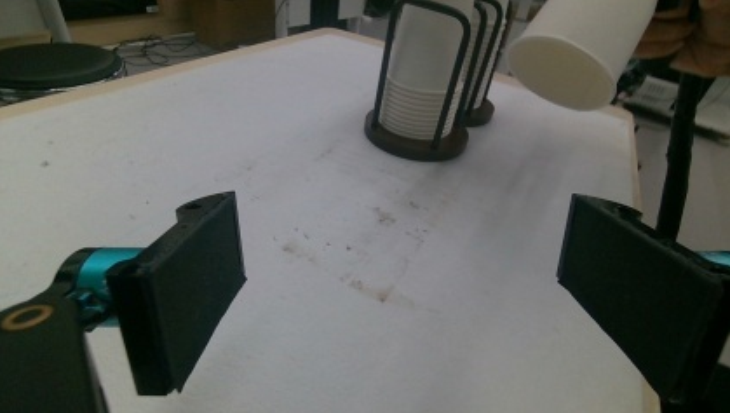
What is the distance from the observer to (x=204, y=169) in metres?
0.304

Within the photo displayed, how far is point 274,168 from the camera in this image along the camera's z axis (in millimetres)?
318

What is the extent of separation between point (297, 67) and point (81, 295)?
0.503m

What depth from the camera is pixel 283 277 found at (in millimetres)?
227

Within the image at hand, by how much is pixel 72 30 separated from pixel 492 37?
7.560 feet

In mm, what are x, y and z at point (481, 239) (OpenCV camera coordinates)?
(86, 24, 277)

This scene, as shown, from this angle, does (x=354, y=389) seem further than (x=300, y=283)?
No

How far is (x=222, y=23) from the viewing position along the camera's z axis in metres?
2.154

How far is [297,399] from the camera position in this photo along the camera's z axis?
0.566 ft

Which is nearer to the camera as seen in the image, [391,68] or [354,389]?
[354,389]

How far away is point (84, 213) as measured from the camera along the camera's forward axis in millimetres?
250

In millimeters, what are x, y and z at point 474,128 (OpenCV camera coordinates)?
(125, -90, 432)

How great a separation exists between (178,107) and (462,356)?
0.354m

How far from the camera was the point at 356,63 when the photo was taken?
559mm

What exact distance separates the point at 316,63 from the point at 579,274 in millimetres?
517

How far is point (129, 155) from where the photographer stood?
30.8 centimetres

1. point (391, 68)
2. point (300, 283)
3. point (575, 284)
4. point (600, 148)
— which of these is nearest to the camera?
point (575, 284)
